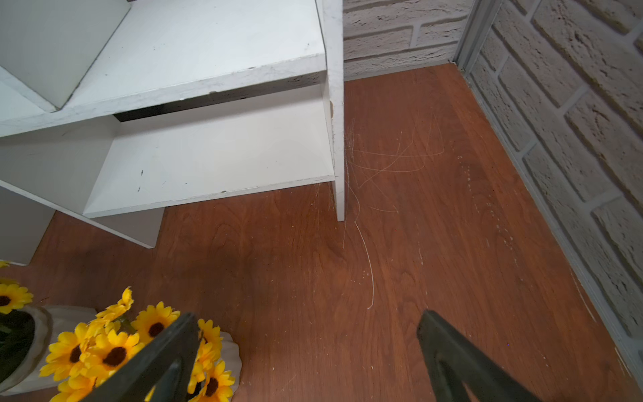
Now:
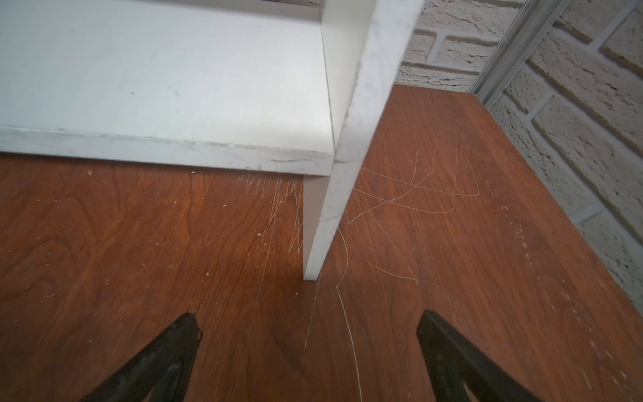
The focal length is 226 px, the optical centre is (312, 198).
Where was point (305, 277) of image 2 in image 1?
[338, 220]
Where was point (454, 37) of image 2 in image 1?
[428, 23]
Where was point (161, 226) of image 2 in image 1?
[265, 209]
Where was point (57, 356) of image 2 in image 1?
[247, 264]
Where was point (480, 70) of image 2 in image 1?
[458, 39]
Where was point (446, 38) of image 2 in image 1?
[422, 26]
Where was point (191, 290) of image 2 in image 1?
[288, 234]
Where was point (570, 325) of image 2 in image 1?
[487, 219]
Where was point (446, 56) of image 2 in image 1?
[425, 38]
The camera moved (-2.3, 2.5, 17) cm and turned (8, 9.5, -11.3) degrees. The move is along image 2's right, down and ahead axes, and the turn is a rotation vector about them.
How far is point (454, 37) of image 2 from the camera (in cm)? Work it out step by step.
Match in image 1: (428, 23)
Lens distortion: small, but non-square pixels can throw off triangulation
Depth ≈ 37.2 cm
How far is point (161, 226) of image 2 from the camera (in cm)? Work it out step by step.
Match in image 1: (265, 209)
Lens distortion: small
With the camera's turn undone = (265, 209) rotated by (-8, -9.5, 11.3) degrees = (219, 228)
Disparity in x = 219 - 161 = 58 px
Pixels from centre = 219 - 312 = -93 px
Depth = (focal length * move right - pixels from centre * move ahead) / disparity = (226 * (-2.3) - (-93) * 17) / 58 = (-519.8 - (-1581)) / 58 = 1061.2 / 58 = 18.3 cm
